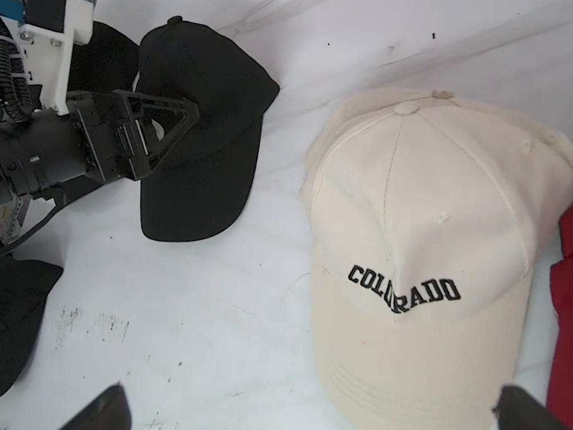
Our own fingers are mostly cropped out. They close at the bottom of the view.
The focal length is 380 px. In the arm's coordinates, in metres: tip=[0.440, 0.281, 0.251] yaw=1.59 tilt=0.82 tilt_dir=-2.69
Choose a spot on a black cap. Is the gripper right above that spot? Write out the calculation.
Black cap: pixel (195, 192)
Going straight down, the gripper lands at: (426, 345)
Gap right in the picture ≈ -0.231 m
Gap up in the picture ≈ 0.133 m
Picture right, in the arm's axes = (cos(yaw), sin(yaw)) = (cos(1.59), sin(1.59)) = (-0.019, 1.000)
Picture up, in the arm's axes = (-sin(yaw), cos(yaw)) = (-1.000, -0.019)
Move = gap right · picture right + gap up · picture up = -0.231 · (-0.019, 1.000) + 0.133 · (-1.000, -0.019) = (-0.129, -0.234) m
Goal = tip + move = (0.440, 0.281) + (-0.129, -0.234) = (0.311, 0.047) m
Distance to move = √((-0.129)² + (-0.234)²) = 0.267 m
Lined up (within 0.02 m)? 0.267 ≥ 0.02, so no
